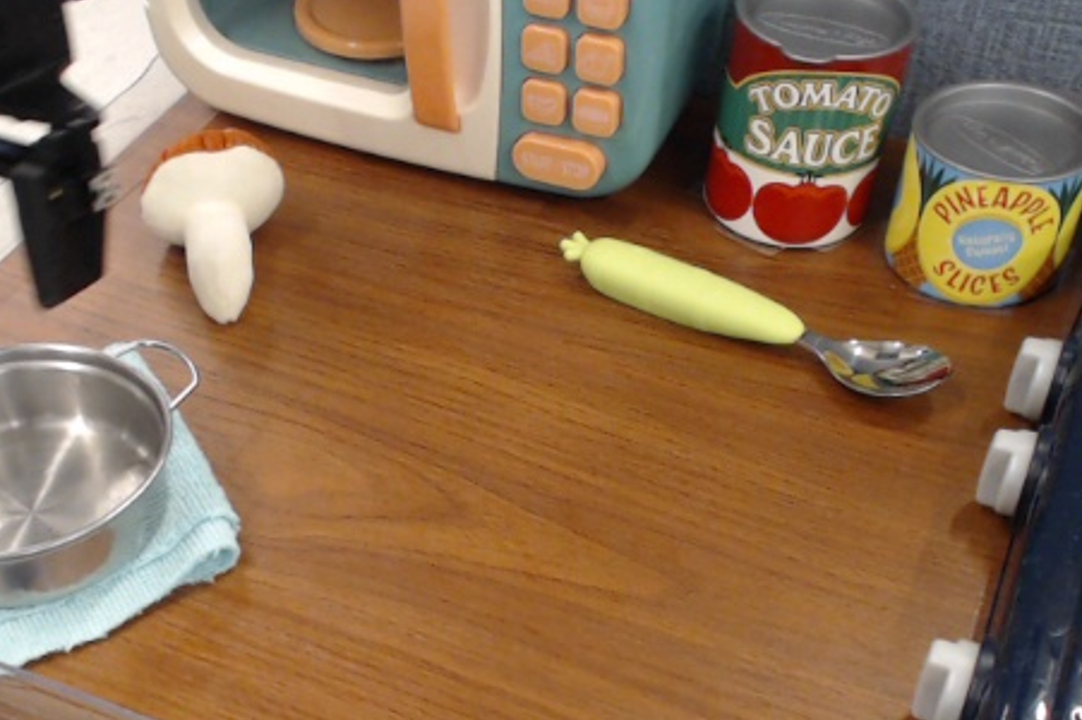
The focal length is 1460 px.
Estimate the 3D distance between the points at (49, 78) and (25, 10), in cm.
2.0
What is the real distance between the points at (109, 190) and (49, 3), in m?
0.06
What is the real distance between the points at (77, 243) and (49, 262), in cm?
1.8
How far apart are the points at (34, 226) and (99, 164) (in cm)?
2.7
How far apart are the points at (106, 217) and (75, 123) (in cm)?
4.3
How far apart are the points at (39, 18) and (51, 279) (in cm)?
7.9
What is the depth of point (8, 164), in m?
0.45
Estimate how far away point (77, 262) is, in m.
0.47
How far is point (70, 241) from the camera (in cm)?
46.1
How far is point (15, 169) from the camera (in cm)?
43.7
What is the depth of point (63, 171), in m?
0.43
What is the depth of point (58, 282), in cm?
45.5
